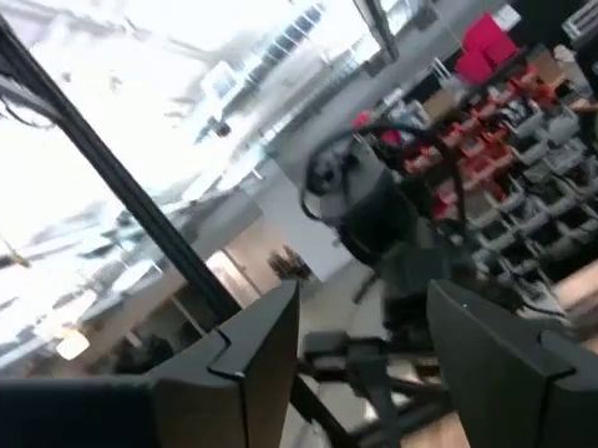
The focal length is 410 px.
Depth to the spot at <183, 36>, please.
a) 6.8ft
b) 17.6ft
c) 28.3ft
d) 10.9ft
d) 10.9ft
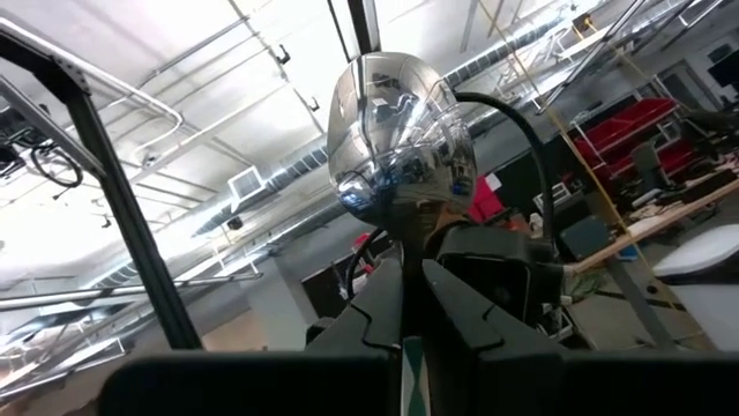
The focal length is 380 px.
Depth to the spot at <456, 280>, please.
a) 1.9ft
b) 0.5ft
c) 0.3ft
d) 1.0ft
c) 0.3ft
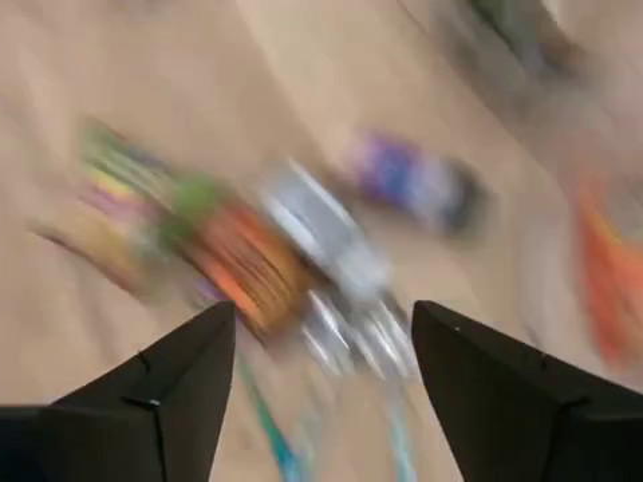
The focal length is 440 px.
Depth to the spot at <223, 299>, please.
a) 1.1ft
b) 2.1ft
a) 1.1ft
